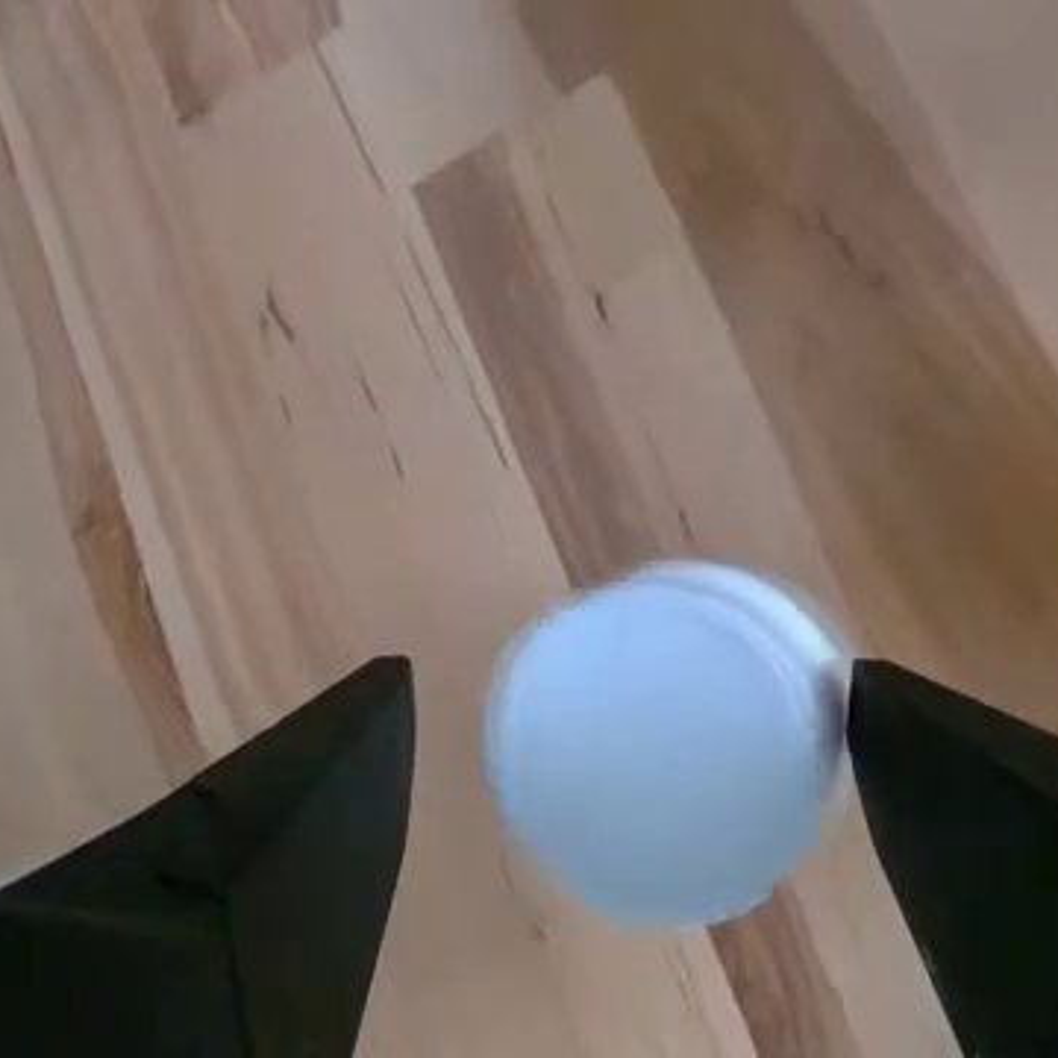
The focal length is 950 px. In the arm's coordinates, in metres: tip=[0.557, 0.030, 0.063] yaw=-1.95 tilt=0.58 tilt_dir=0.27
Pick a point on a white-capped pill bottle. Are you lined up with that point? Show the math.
White-capped pill bottle: at (665, 739)
Where the gripper would land: (643, 695)
Gap right in the image ≈ 0.007 m
Gap up in the image ≈ -0.002 m
Image right, in the arm's axes = (cos(yaw), sin(yaw)) = (cos(-1.95), sin(-1.95)) = (-0.370, -0.929)
Image up, in the arm's axes = (-sin(yaw), cos(yaw)) = (0.929, -0.370)
Move = gap right * image right + gap up * image up = 0.007 * (-0.370, -0.929) + (-0.002) * (0.929, -0.370) = (-0.004, -0.006) m
Target = tip + move = (0.557, 0.030) + (-0.004, -0.006) = (0.553, 0.024) m
Distance to move = sqrt((-0.004)^2 + (-0.006)^2) = 0.007 m
Lined up (within 0.02 m)? 0.007 < 0.02, so yes
